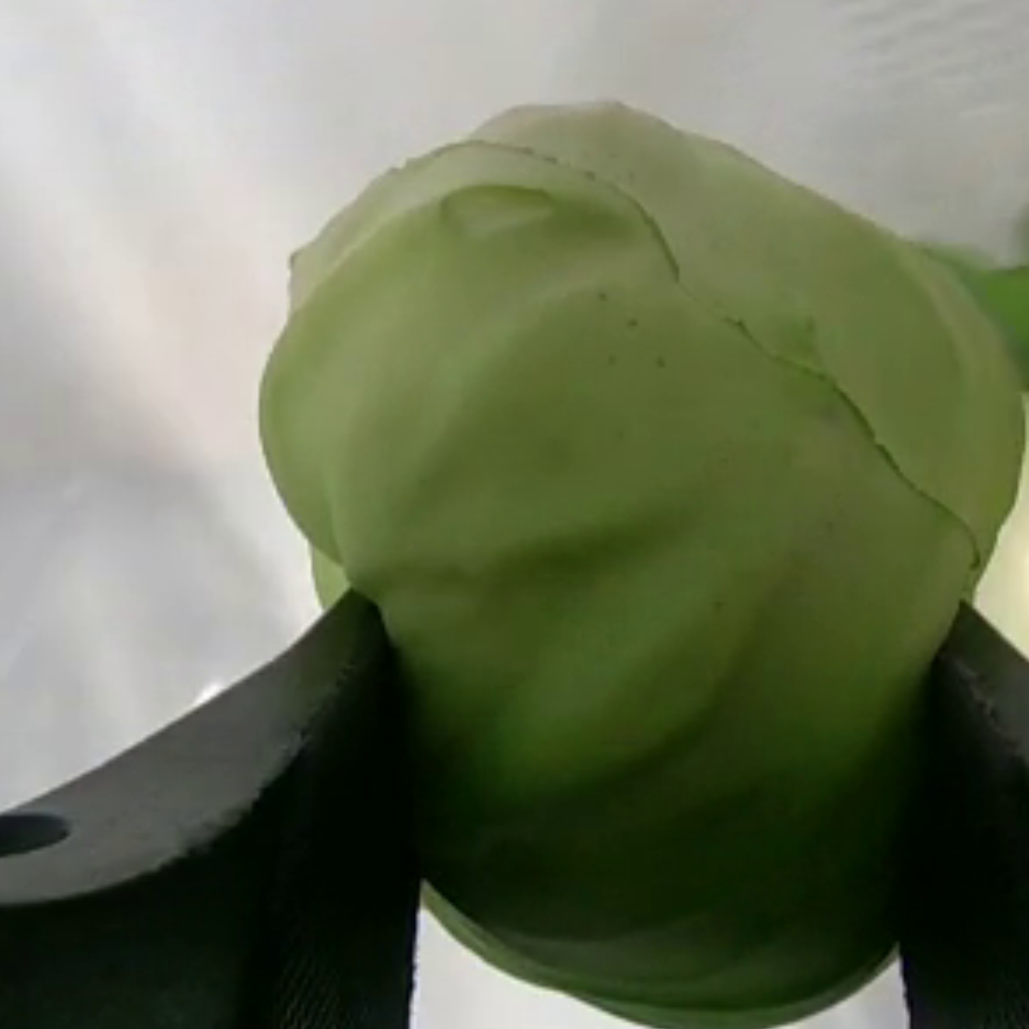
the green round fruit at pixel (659, 530) - width ... 0.07 m.
the green round fruit at pixel (659, 530) z distance from camera ... 0.11 m.
